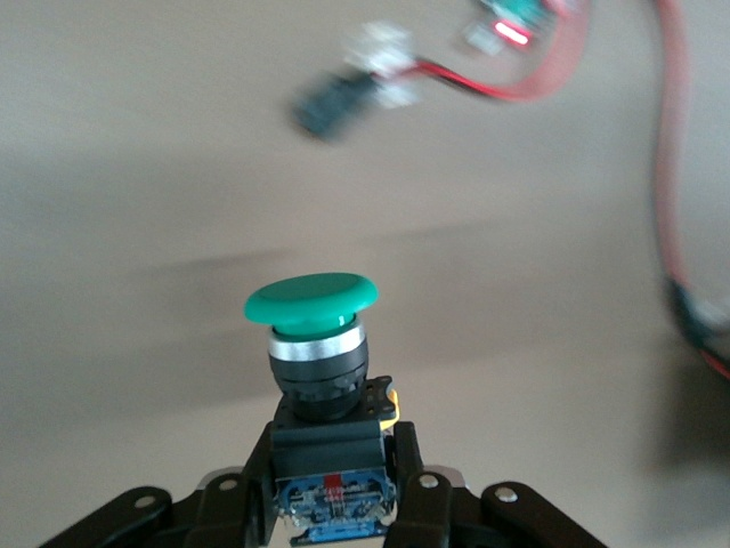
Operator: Measure the width of the black connector near <323, 109> from the image. [mm] Format: JSON
Robot: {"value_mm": 17}
Operator: In this image, which is closer: the black connector near <323, 109> or the green-capped button near <310, 305>? Format: JSON
Robot: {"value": "green-capped button"}
Operator: What's the biggest dimension of the black connector near <323, 109>? [mm] Format: JSON
Robot: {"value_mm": 36}
